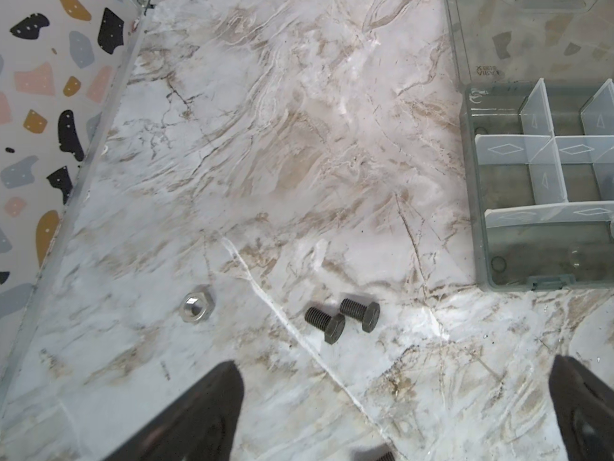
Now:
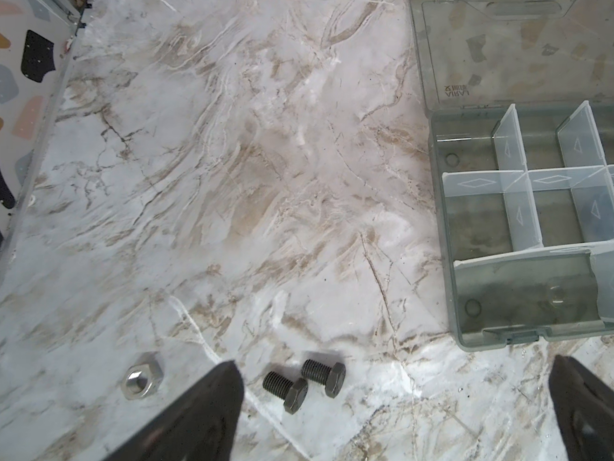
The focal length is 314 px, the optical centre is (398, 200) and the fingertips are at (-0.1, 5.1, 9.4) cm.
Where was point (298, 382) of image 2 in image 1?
[337, 316]
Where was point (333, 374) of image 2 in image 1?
[368, 311]
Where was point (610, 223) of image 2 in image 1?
out of view
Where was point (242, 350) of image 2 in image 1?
[285, 287]
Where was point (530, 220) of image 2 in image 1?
[556, 180]
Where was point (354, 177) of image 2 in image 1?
[390, 143]
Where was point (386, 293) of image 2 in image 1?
[417, 247]
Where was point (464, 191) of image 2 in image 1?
[493, 158]
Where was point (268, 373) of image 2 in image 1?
[309, 309]
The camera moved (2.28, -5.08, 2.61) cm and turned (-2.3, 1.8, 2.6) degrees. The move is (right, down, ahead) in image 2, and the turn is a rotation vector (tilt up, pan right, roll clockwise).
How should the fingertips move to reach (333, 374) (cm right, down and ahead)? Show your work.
Match in image 1: (368, 311)
Lens distortion: small
Corrected for the turn = (368, 311) rotated by (2.3, -1.8, -2.6) degrees = (363, 299)
Parallax in y = 299 - 374 = -75 px
Pixels from centre = 299 - 200 = 99 px
Depth = (focal length · move down - pixels from centre · move ahead) / parallax = (314 · (-5.08) - 99 · 2.61) / (-75) = (-1595.12 - 258.39) / (-75) = -1853.51 / (-75) = 24.7 cm
Right of the camera ≈ -5.1 cm
Down from the camera ≈ 12.6 cm
Offset = (right, down, depth) - fingertips = (-5.1, 12.6, 24.7) - (-0.1, 5.1, 9.4) = (-5.0, 7.5, 15.3) cm
Between the fingers? no
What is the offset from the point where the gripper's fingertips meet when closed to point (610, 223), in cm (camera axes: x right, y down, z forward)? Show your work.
Match in image 1: out of view, so can't triangulate
Depth by eye ≈ 27.3 cm
Right of the camera ≈ 18.5 cm
Down from the camera ≈ 1.8 cm
Offset = (right, down, depth) - fingertips = (18.5, 1.8, 27.3) - (-0.1, 5.1, 9.4) = (18.6, -3.3, 17.9) cm
Between the fingers? no
